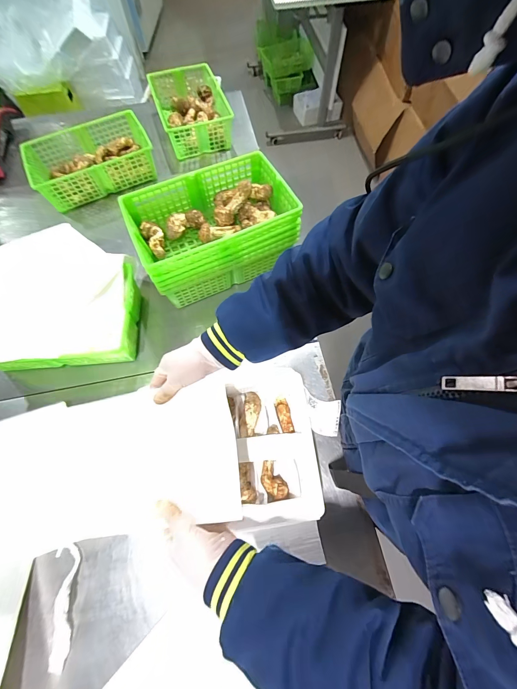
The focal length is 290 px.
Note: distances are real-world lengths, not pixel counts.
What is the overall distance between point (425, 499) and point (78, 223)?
1014 mm

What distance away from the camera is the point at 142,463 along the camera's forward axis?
0.470 metres

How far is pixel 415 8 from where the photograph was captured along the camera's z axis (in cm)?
16.5

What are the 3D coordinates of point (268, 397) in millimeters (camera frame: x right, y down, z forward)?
(19, 99, 561)

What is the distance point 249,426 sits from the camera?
534 millimetres

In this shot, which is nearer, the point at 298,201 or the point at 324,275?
the point at 324,275

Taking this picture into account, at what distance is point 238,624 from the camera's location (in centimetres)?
28.6

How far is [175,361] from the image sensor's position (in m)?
0.430

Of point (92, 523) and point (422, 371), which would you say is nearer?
point (422, 371)

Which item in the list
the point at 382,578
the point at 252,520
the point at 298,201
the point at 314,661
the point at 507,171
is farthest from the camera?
the point at 298,201

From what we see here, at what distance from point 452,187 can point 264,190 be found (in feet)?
1.788

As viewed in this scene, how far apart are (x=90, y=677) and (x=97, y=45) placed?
2905 millimetres

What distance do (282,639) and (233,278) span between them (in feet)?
2.009

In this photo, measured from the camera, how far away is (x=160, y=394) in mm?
446

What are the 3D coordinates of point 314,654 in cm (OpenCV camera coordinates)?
(4.6, 25.5, 25.2)

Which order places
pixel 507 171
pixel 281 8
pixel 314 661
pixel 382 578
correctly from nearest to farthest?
pixel 507 171 < pixel 314 661 < pixel 382 578 < pixel 281 8

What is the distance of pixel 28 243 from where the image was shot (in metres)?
0.631

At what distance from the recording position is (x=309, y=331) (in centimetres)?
38.3

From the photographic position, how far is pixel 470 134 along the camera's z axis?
0.551 ft

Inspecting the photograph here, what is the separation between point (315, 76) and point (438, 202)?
104.88 inches

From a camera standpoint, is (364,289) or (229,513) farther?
(229,513)

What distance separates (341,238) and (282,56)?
2.676 meters

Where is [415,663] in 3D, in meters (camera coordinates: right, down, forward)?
(0.121, 0.246, 0.237)
